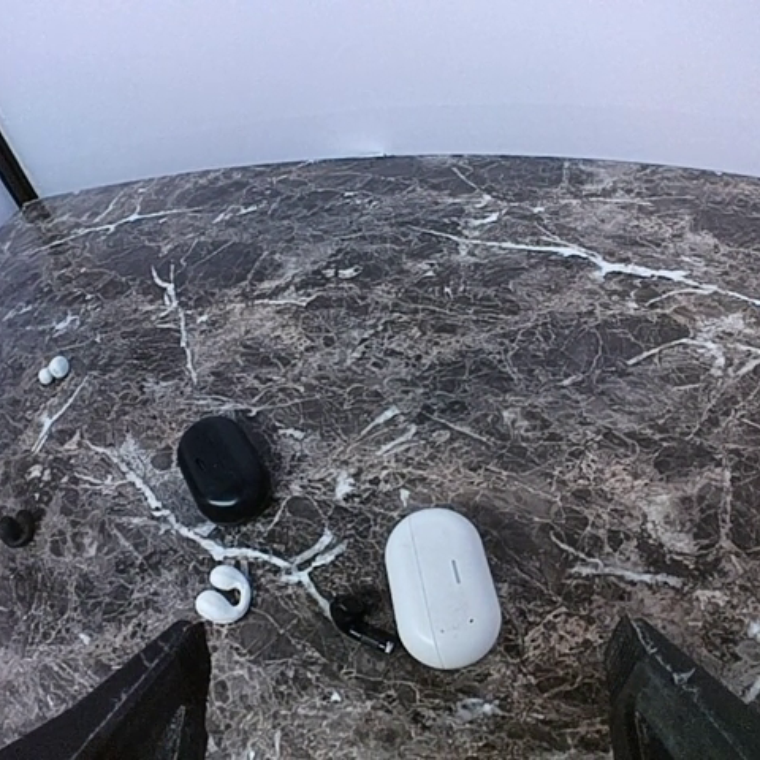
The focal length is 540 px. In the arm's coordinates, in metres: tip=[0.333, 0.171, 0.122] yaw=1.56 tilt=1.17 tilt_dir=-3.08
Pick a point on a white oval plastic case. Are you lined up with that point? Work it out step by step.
White oval plastic case: at (447, 613)
Spot straight below the gripper: (460, 716)
Error right in the image ≈ -0.001 m
Error up in the image ≈ 0.036 m
Image right, in the arm's axes = (cos(yaw), sin(yaw)) = (cos(1.56), sin(1.56)) = (0.011, 1.000)
Image up, in the arm's axes = (-sin(yaw), cos(yaw)) = (-1.000, 0.011)
Move = error right · image right + error up · image up = -0.001 · (0.011, 1.000) + 0.036 · (-1.000, 0.011) = (-0.036, -0.001) m
Target = tip + move = (0.333, 0.171) + (-0.036, -0.001) = (0.297, 0.170) m
Distance to move = √((-0.036)² + (-0.001)²) = 0.036 m
Lined up (within 0.02 m)? 0.036 ≥ 0.02, so no
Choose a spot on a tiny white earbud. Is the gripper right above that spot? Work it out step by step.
Tiny white earbud: at (216, 608)
Spot straight below the gripper: (460, 716)
Error right in the image ≈ -0.102 m
Error up in the image ≈ 0.044 m
Image right, in the arm's axes = (cos(yaw), sin(yaw)) = (cos(1.56), sin(1.56)) = (0.011, 1.000)
Image up, in the arm's axes = (-sin(yaw), cos(yaw)) = (-1.000, 0.011)
Move = error right · image right + error up · image up = -0.102 · (0.011, 1.000) + 0.044 · (-1.000, 0.011) = (-0.045, -0.102) m
Target = tip + move = (0.333, 0.171) + (-0.045, -0.102) = (0.288, 0.069) m
Distance to move = √((-0.045)² + (-0.102)²) = 0.111 m
Lined up (within 0.02 m)? 0.111 ≥ 0.02, so no
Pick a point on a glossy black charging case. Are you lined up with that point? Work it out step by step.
Glossy black charging case: at (225, 474)
Spot straight below the gripper: (460, 716)
Error right in the image ≈ -0.104 m
Error up in the image ≈ 0.107 m
Image right, in the arm's axes = (cos(yaw), sin(yaw)) = (cos(1.56), sin(1.56)) = (0.011, 1.000)
Image up, in the arm's axes = (-sin(yaw), cos(yaw)) = (-1.000, 0.011)
Move = error right · image right + error up · image up = -0.104 · (0.011, 1.000) + 0.107 · (-1.000, 0.011) = (-0.108, -0.103) m
Target = tip + move = (0.333, 0.171) + (-0.108, -0.103) = (0.225, 0.068) m
Distance to move = √((-0.108)² + (-0.103)²) = 0.149 m
Lined up (within 0.02 m)? 0.149 ≥ 0.02, so no
